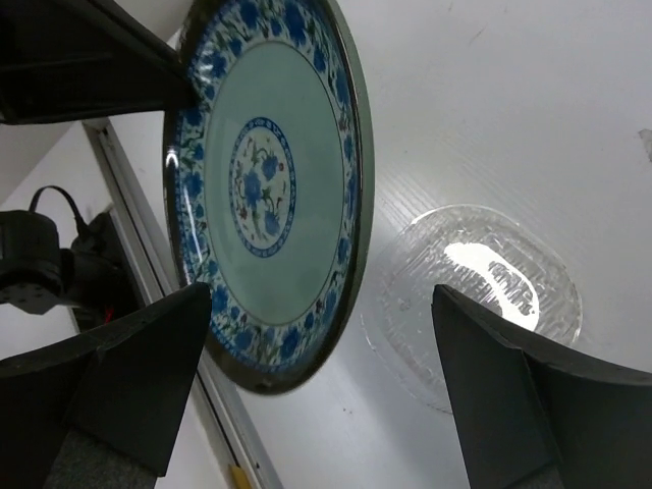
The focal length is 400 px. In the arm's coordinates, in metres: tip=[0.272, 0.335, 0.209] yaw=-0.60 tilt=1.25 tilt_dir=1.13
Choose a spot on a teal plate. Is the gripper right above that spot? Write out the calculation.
Teal plate: pixel (268, 163)
Where the gripper would land: (319, 292)
Gap right in the picture ≈ -0.012 m
Gap up in the picture ≈ 0.046 m
Picture right, in the arm's axes = (cos(yaw), sin(yaw)) = (cos(-0.60), sin(-0.60)) = (0.825, -0.565)
Picture up, in the arm's axes = (-sin(yaw), cos(yaw)) = (0.565, 0.825)
Move = gap right * picture right + gap up * picture up = -0.012 * (0.825, -0.565) + 0.046 * (0.565, 0.825) = (0.016, 0.045) m
Target = tip + move = (0.272, 0.335) + (0.016, 0.045) = (0.288, 0.380) m
Length of the move = sqrt(0.016^2 + 0.045^2) = 0.048 m
Lined up (within 0.02 m)? 0.048 >= 0.02, so no
